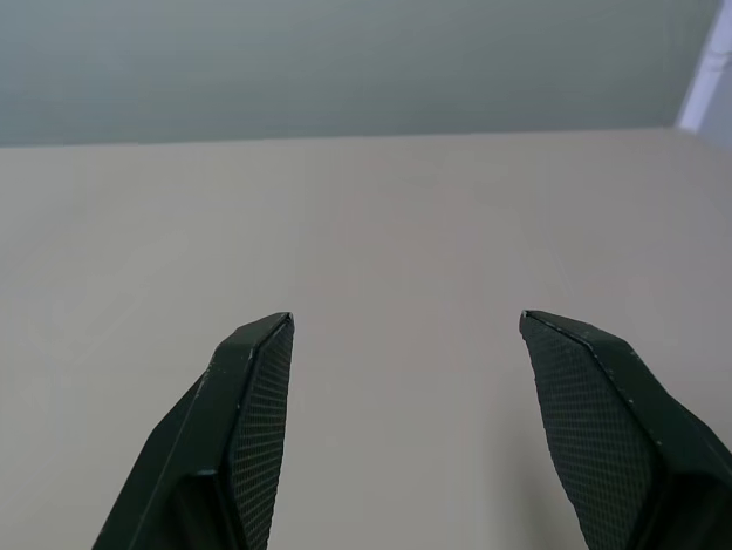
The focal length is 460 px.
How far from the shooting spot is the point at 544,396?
0.093m

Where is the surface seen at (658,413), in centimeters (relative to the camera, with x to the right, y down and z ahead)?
(4.1, 1.9, 6.4)

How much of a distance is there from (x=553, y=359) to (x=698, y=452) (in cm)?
2.9

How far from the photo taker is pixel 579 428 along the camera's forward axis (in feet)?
0.252

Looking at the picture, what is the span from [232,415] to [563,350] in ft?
0.189

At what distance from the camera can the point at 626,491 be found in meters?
0.065

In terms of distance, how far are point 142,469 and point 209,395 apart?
13 mm

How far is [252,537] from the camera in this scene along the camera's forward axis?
0.066 meters

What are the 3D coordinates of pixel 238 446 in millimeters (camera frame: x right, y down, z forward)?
(-17, 23, 62)

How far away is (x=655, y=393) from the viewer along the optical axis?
68mm

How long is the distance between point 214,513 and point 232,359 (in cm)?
2.2

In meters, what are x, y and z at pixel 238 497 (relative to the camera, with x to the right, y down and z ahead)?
(-0.017, 0.030, 0.061)

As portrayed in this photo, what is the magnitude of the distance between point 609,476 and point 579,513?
1.3 cm

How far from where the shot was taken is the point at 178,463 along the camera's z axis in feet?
0.193

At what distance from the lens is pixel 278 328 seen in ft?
0.288

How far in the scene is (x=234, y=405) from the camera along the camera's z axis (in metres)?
0.065

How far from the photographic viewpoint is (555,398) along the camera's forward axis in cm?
8.6
